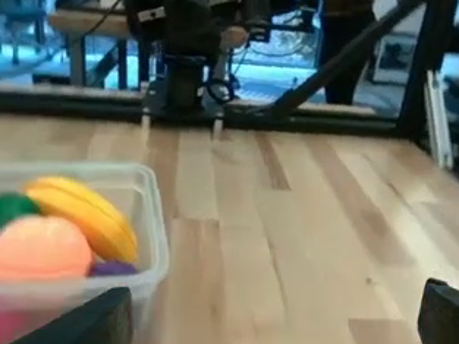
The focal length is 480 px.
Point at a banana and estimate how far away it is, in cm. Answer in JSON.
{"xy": [63, 196], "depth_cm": 32.6}
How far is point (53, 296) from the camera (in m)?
0.244
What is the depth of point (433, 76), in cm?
71.5
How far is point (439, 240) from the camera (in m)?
0.470
